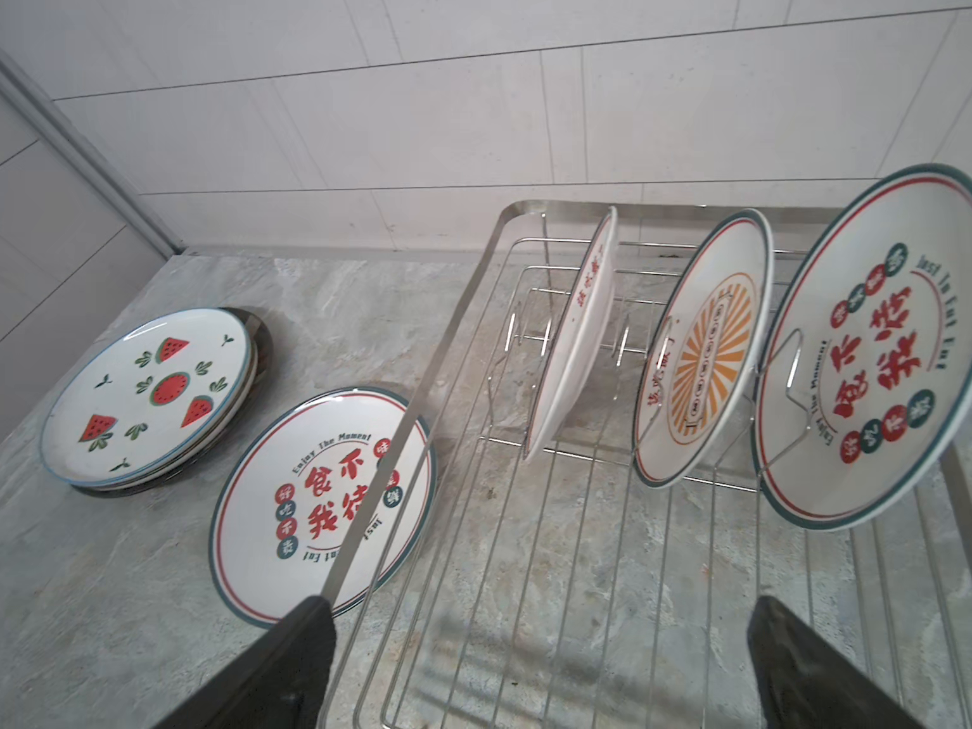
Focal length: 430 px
Prompt: The dish rack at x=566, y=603: how far in front of the fingers, along the direction the hand points? (in inches)
Response: approximately 5.8 inches

Prompt: What side-to-side motion aligns the claw with the dish rack? (in inches)
Response: 1.2 inches right

